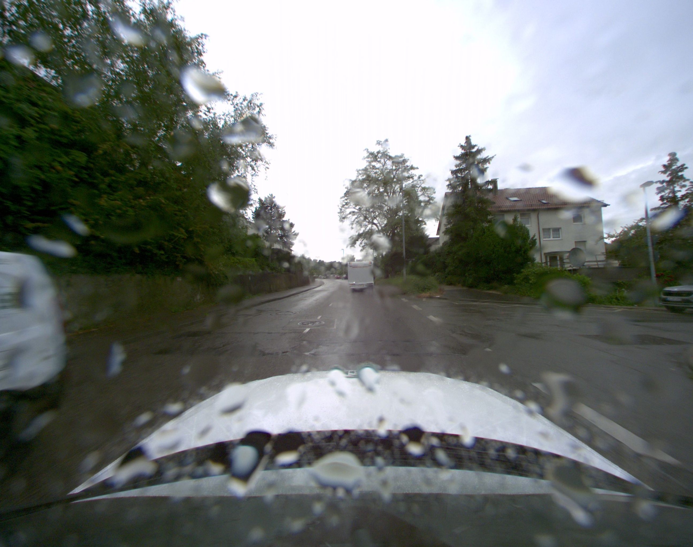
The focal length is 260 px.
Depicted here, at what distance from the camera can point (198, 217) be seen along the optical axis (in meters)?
11.0

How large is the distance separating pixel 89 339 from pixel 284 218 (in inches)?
1018

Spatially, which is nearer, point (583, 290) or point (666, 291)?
point (666, 291)

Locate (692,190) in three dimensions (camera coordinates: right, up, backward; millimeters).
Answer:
(18219, 4288, -13844)

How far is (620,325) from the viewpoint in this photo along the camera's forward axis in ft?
24.1

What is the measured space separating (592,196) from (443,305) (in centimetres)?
2821

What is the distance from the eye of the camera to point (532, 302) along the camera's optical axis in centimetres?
1245

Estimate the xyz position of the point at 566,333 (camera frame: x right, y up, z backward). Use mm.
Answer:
(5397, -1531, -6493)

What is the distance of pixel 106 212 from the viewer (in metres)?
7.14

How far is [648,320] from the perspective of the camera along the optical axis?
8.14 metres

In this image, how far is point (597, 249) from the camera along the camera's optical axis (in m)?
26.2

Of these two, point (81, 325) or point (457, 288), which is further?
point (457, 288)

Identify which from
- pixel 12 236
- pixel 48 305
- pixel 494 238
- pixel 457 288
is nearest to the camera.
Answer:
pixel 48 305

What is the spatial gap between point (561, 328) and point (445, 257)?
1863 centimetres

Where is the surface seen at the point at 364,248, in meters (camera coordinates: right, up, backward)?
(1.86, 3.47, -38.58)

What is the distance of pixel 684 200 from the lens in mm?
13769

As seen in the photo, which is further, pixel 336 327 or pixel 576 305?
pixel 576 305

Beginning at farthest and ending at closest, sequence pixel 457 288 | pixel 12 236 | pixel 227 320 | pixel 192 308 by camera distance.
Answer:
pixel 457 288, pixel 192 308, pixel 227 320, pixel 12 236

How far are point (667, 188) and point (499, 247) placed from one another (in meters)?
8.56

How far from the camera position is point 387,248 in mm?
30235

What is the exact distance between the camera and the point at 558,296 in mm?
13774

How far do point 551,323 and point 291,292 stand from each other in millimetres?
19400

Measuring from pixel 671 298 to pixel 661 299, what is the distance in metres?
0.51
